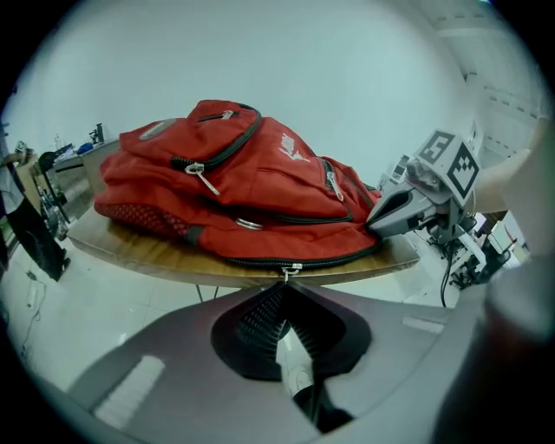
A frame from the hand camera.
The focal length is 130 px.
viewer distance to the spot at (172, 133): 0.11 m
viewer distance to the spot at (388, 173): 1.09 m
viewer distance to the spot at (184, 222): 0.10 m
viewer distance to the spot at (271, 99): 0.67 m
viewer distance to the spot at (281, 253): 0.12 m
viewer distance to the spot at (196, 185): 0.11 m
